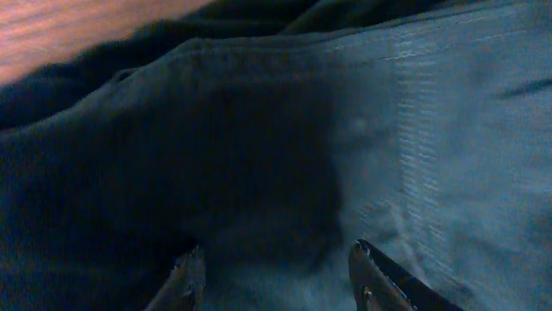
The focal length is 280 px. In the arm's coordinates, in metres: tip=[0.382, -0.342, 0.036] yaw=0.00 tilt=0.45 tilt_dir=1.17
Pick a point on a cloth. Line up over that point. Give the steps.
Cloth: at (351, 108)
Spot straight below the gripper: (262, 225)
Gap right in the image: about 0.045 m
Gap up in the image: about 0.056 m
Image right, in the arm's axes = (cos(yaw), sin(yaw)) = (cos(0.00), sin(0.00)) = (1.000, 0.000)
Image up, in the arm's axes = (-sin(yaw), cos(yaw)) = (0.000, 1.000)
Move = gap right * image right + gap up * image up = 0.045 * (1.000, 0.000) + 0.056 * (0.000, 1.000) = (0.045, 0.056) m
Target = tip + move = (0.382, -0.342) + (0.045, 0.056) = (0.427, -0.286) m
Length of the move = sqrt(0.045^2 + 0.056^2) = 0.072 m
Lined up already (within 0.02 m)? 0.072 >= 0.02, so no
